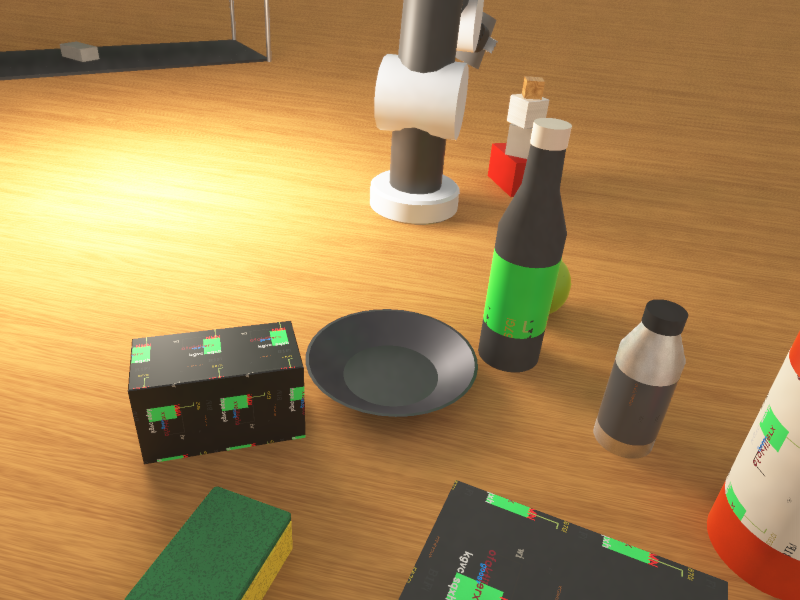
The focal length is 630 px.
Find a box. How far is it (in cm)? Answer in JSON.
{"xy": [216, 390], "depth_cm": 46.4}
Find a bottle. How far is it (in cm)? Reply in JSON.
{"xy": [527, 256], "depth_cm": 53.8}
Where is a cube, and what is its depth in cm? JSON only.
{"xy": [533, 88], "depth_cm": 90.8}
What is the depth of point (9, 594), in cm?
39.0
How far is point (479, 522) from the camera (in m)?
0.427
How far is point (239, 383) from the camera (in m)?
0.467
